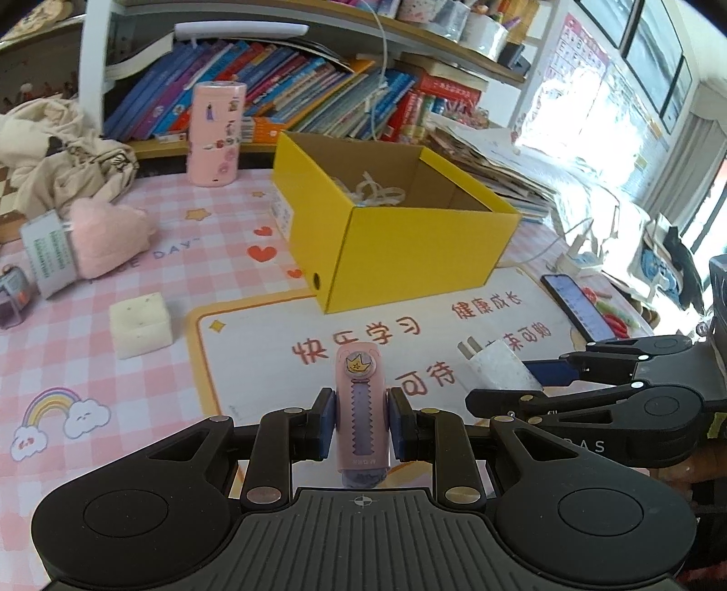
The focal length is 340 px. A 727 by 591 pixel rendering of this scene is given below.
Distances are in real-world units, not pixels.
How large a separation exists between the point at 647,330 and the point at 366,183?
26.03 inches

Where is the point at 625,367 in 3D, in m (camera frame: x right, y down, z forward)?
(0.162, 0.033, 0.163)

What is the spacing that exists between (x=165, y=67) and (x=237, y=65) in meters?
0.138

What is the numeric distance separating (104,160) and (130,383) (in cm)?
38.8

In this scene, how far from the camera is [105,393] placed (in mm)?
206

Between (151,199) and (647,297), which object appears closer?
(151,199)

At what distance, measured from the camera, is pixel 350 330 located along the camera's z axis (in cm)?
33.0

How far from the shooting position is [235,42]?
43.2cm

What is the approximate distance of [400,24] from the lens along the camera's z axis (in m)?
0.464

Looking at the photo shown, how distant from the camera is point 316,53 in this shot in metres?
0.510

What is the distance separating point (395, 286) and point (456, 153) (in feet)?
1.379

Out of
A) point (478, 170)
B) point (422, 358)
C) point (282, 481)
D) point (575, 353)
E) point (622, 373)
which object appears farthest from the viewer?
point (478, 170)

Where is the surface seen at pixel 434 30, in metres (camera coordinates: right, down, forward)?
(0.136, -0.558, 0.484)

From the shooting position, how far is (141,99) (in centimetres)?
41.8

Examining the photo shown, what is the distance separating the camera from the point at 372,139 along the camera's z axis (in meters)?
0.732

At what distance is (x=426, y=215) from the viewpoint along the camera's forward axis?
29.7 cm

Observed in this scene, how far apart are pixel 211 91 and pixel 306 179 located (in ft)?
0.778

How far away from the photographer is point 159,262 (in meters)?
0.326

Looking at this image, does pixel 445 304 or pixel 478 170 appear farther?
pixel 478 170

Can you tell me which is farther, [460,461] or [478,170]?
[478,170]

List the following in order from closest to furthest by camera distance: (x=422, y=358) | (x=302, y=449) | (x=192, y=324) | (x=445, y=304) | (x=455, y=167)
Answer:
1. (x=302, y=449)
2. (x=192, y=324)
3. (x=422, y=358)
4. (x=445, y=304)
5. (x=455, y=167)

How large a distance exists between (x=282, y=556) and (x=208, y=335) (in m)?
0.267

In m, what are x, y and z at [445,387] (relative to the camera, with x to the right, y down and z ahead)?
(0.076, 0.069, 0.309)
